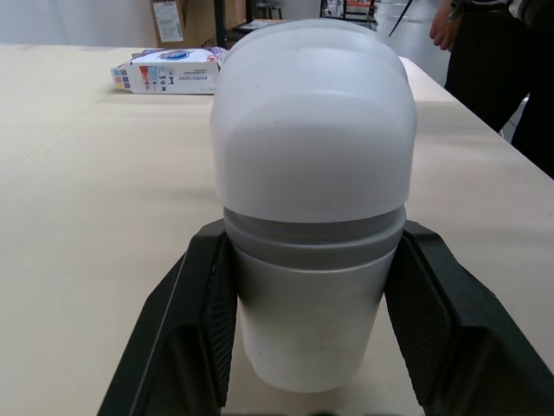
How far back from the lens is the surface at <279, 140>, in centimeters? 6.1
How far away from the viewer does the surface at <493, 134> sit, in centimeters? 34.2
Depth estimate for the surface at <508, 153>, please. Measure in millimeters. 299
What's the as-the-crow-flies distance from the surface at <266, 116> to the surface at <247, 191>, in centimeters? 1.5
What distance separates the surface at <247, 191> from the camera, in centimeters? 6.6
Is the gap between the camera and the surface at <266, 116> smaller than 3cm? Nope.
